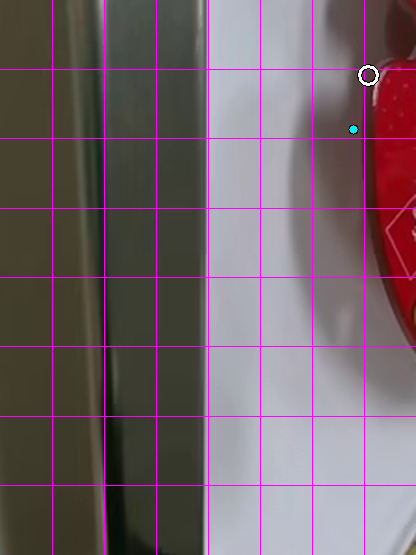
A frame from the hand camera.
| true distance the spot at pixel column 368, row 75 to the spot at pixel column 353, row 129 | 0.3 in. |
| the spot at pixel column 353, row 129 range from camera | 4.7 in. |
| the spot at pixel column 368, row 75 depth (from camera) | 4.6 in. |
